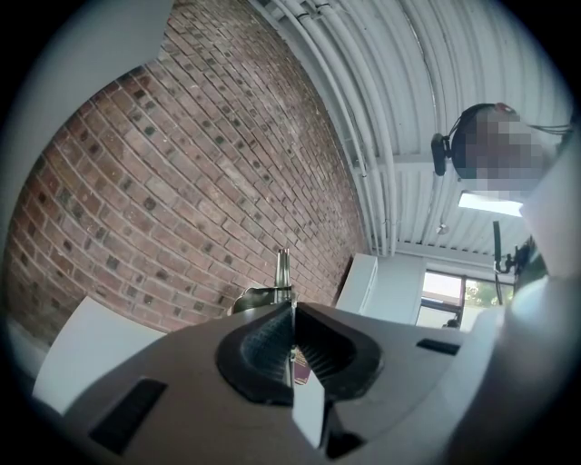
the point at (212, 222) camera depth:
48.5 centimeters
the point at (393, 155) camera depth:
123.8 centimeters
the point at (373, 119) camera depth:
100.6 centimeters
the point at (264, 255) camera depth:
68.6 centimeters
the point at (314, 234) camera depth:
98.5 centimeters
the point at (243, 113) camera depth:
48.8 centimeters
